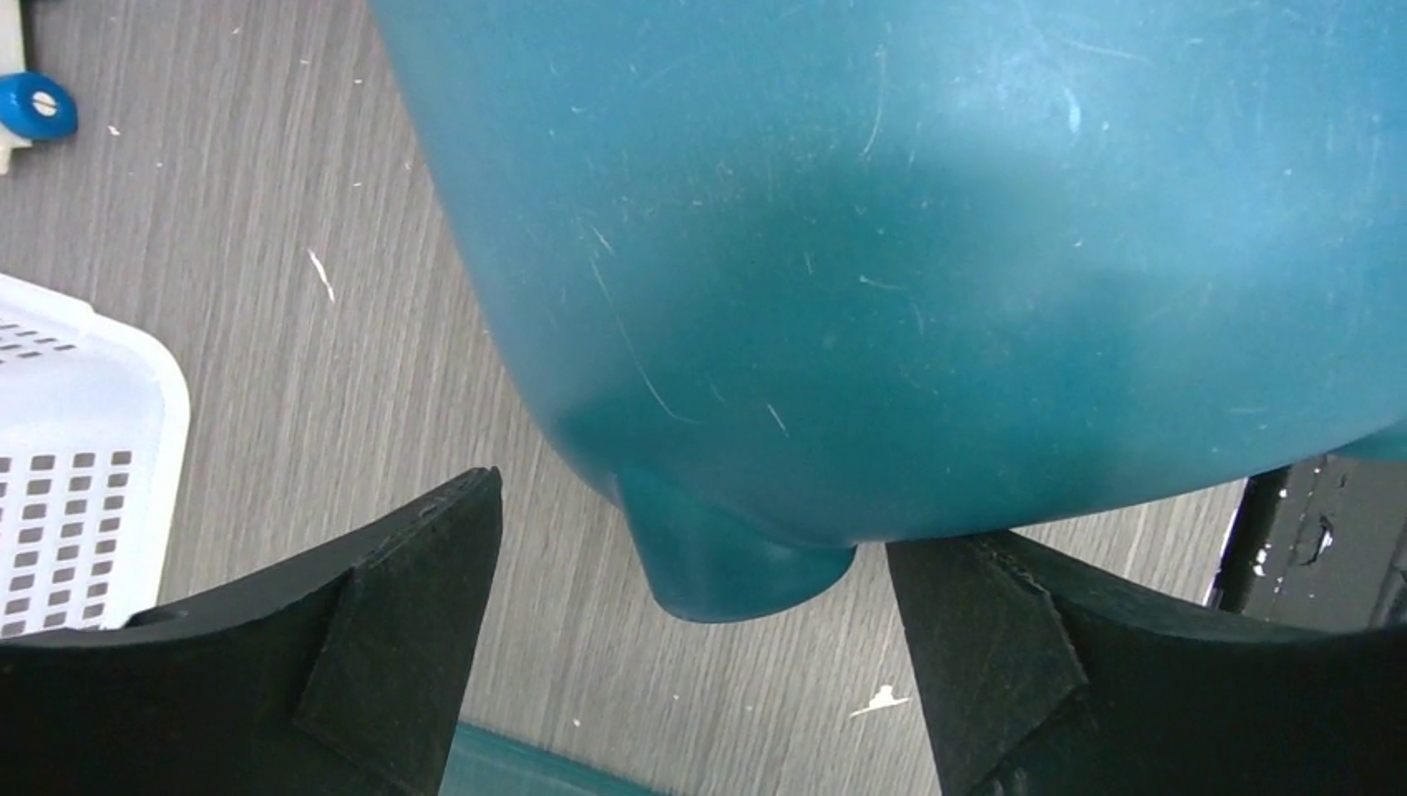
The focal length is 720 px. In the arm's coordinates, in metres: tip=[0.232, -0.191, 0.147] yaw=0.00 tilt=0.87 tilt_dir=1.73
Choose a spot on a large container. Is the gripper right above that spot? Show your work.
Large container: pixel (939, 266)
Spot straight below the gripper: (691, 488)
Offset right in the picture ≈ 0.042 m
Offset up in the picture ≈ 0.035 m
Picture right, in the arm's axes = (cos(yaw), sin(yaw)) = (cos(0.00), sin(0.00)) = (1.000, 0.000)
Picture up, in the arm's axes = (-sin(yaw), cos(yaw)) = (0.000, 1.000)
Move = offset right × picture right + offset up × picture up = 0.042 × (1.000, 0.000) + 0.035 × (0.000, 1.000) = (0.042, 0.035) m
Goal = tip + move = (0.232, -0.191) + (0.042, 0.035) = (0.274, -0.156) m
Length of the move = √(0.042² + 0.035²) = 0.055 m
Lined up (within 0.02 m)? 0.055 ≥ 0.02, so no
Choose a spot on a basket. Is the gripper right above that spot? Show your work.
Basket: pixel (95, 398)
Spot straight below the gripper: (691, 488)
Offset right in the picture ≈ -0.281 m
Offset up in the picture ≈ 0.016 m
Picture right, in the arm's axes = (cos(yaw), sin(yaw)) = (cos(0.00), sin(0.00)) = (1.000, 0.000)
Picture up, in the arm's axes = (-sin(yaw), cos(yaw)) = (0.000, 1.000)
Move = offset right × picture right + offset up × picture up = -0.281 × (1.000, 0.000) + 0.016 × (0.000, 1.000) = (-0.281, 0.016) m
Goal = tip + move = (0.232, -0.191) + (-0.281, 0.016) = (-0.049, -0.175) m
Length of the move = √((-0.281)² + 0.016²) = 0.281 m
Lined up (within 0.02 m)? 0.281 ≥ 0.02, so no
